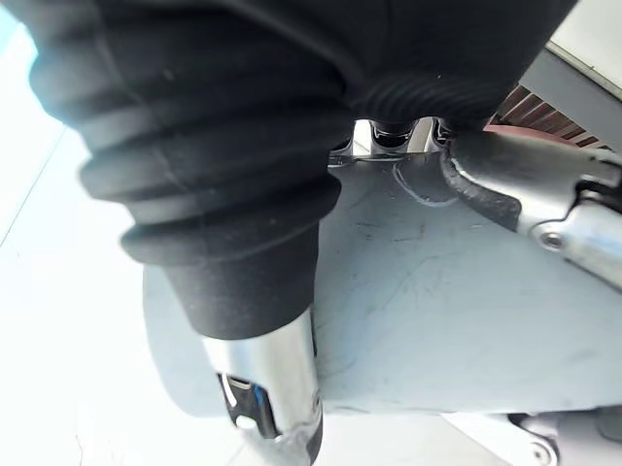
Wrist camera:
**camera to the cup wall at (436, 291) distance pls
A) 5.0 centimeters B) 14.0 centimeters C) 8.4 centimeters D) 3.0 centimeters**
C) 8.4 centimeters

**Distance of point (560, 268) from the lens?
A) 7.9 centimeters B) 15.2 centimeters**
A) 7.9 centimeters

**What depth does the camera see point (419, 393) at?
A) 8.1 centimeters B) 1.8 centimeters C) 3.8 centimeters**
A) 8.1 centimeters

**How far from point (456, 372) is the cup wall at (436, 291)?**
2.2 centimeters

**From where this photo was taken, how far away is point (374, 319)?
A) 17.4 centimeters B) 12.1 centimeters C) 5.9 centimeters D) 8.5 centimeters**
D) 8.5 centimeters

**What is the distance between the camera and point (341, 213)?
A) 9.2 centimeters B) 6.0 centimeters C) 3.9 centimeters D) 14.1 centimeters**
A) 9.2 centimeters

